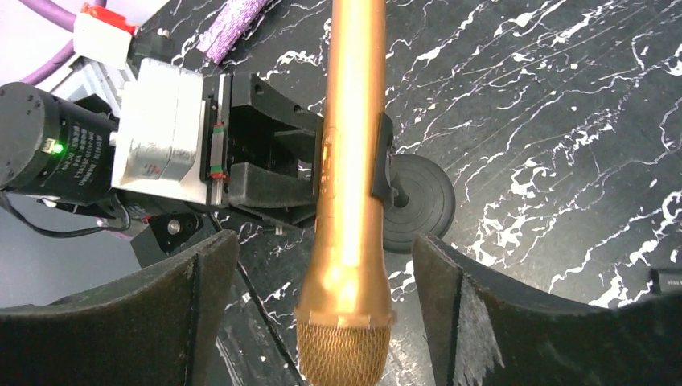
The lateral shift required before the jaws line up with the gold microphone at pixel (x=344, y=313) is 0.9 cm right.
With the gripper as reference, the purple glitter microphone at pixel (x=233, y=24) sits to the left.
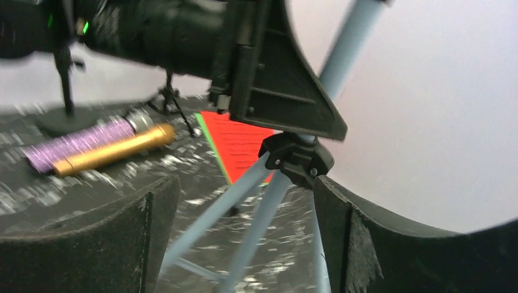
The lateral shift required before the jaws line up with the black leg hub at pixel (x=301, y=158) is 4.2 cm right.
